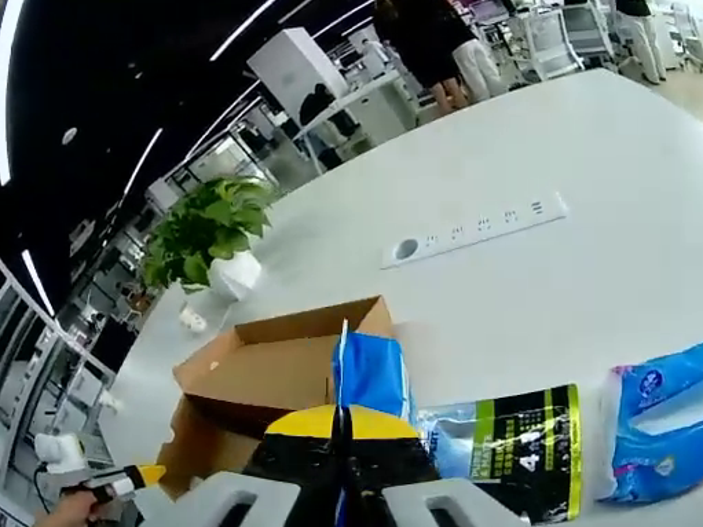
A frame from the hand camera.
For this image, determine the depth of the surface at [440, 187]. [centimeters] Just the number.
52.0
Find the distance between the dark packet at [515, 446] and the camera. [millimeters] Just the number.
173
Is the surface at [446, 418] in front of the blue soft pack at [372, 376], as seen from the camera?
No.
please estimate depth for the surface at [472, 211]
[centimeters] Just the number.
41.9
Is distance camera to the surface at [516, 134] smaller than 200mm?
No.
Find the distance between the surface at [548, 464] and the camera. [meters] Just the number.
0.145
